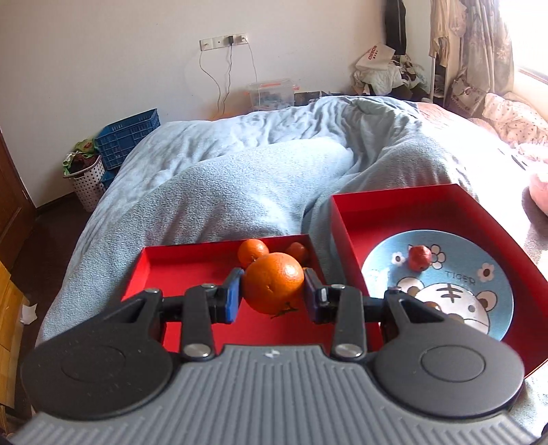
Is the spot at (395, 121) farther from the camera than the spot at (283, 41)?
No.
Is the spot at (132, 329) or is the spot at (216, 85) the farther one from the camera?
The spot at (216, 85).
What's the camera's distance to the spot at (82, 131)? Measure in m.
1.53 m.
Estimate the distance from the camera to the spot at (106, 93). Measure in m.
1.46 m.
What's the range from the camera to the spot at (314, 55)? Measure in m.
1.78 m.
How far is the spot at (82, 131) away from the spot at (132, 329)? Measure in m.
2.20 m.
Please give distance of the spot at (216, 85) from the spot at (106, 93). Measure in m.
0.87 m.
